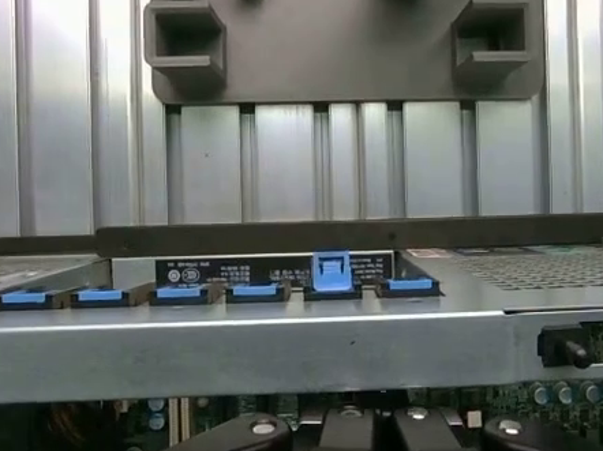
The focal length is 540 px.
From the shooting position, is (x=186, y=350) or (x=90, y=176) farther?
(x=90, y=176)

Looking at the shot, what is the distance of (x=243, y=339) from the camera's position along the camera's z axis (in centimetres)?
12.1

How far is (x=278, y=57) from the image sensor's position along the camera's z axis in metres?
0.282

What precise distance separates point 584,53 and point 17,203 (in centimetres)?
31.7

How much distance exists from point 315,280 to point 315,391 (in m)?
0.037

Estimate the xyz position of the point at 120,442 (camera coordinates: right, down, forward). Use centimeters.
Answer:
(-8.8, 10.6, 27.4)

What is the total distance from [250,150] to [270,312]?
0.563 feet

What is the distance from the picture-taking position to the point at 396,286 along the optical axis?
0.141m

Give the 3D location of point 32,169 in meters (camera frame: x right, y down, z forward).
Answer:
(-0.143, -0.030, 0.294)

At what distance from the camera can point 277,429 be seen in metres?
0.102

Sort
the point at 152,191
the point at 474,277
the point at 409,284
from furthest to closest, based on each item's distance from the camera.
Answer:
the point at 152,191, the point at 474,277, the point at 409,284

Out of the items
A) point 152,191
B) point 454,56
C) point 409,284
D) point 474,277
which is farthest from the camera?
point 152,191

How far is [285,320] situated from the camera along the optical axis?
0.397 feet

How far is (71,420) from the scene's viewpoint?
0.211 m

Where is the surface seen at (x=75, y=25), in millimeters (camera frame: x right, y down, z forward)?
(-121, -108, 291)

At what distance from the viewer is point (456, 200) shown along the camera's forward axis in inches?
11.14

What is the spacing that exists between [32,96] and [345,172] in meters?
0.172

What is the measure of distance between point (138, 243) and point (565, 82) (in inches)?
9.52

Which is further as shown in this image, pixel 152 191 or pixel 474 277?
pixel 152 191

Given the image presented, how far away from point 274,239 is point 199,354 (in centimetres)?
15.4

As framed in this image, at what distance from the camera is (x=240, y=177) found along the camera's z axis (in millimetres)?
289

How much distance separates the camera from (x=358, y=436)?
96 millimetres

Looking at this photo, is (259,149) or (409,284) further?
(259,149)
